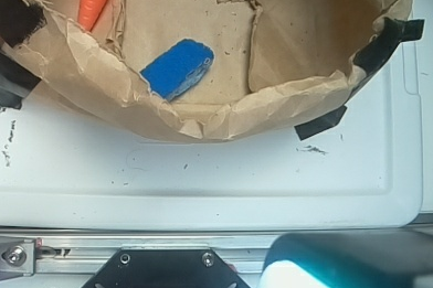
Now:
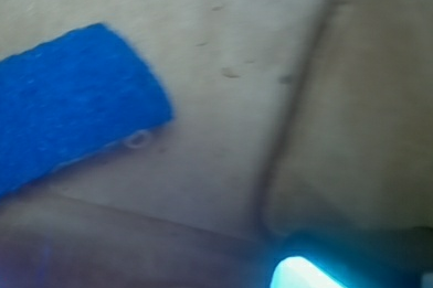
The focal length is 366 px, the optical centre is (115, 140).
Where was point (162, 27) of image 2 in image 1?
[203, 41]
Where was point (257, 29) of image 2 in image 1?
[232, 38]
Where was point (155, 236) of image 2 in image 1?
[216, 107]
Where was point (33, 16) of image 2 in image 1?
[163, 44]
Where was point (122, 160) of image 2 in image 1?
[199, 85]
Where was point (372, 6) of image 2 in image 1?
[263, 25]
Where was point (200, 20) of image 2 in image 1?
[214, 38]
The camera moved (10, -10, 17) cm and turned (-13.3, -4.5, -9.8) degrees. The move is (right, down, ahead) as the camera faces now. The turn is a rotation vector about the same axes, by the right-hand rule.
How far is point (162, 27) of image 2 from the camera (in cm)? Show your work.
Match in image 1: (203, 41)
Lens distortion: small
Without the rotation = (203, 41) rotated by (13.3, 4.5, 9.8) degrees = (269, -40)
Disparity in x = 269 − 162 = 107 px
Pixels from centre = 269 − 115 = 154 px
Depth = (focal length × move right − pixels from centre × move ahead) ÷ disparity = (366 × 10 − 154 × 17) ÷ 107 = (3660 − 2618) ÷ 107 = 1042 ÷ 107 = 9.7 cm
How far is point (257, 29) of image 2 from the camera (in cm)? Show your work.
Match in image 1: (232, 38)
Lens distortion: small
Without the rotation = (232, 38) rotated by (13.3, 4.5, 9.8) degrees = (303, -39)
Disparity in y = -39 − 29 = -68 px
Pixels from centre = -39 − 140 = -179 px
Depth = (focal length × move down − pixels from centre × move ahead) ÷ disparity = (366 × (-10) − (-179) × 17) ÷ (-68) = (-3660 − (-3043)) ÷ (-68) = -617 ÷ (-68) = 9.1 cm
